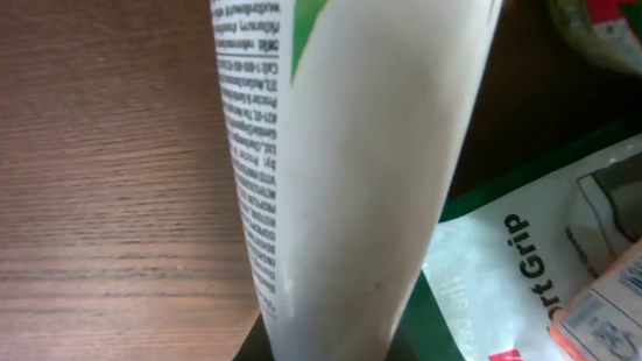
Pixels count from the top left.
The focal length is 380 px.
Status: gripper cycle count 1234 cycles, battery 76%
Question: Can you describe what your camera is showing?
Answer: A white tube or bottle with small printed text is close to the camera above a brown wooden surface, with some packaged items on the right.

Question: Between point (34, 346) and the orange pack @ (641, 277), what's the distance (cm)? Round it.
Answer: ~24 centimetres.

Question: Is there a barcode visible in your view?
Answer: Yes, there is.

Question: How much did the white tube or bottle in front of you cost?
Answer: I can't tell from the photo.

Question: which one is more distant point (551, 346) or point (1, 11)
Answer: Point (1, 11).

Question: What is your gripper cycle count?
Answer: My gripper cycle count is 1234 cycles.

